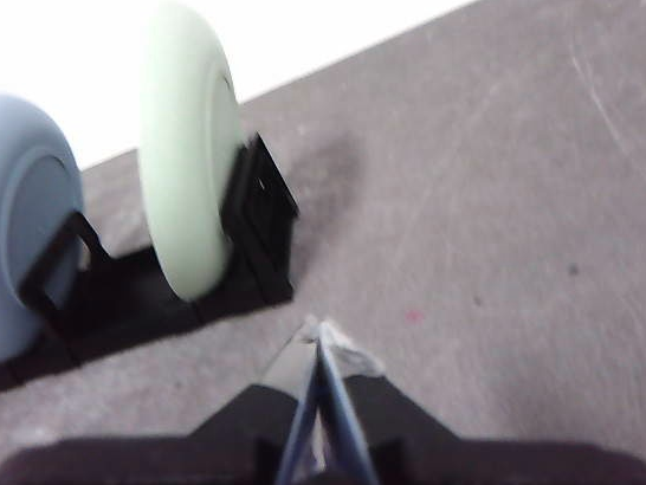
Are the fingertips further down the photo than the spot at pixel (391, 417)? no
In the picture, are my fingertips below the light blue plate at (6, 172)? yes
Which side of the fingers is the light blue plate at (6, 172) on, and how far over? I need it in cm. left 20.6
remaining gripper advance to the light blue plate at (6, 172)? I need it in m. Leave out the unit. 0.229
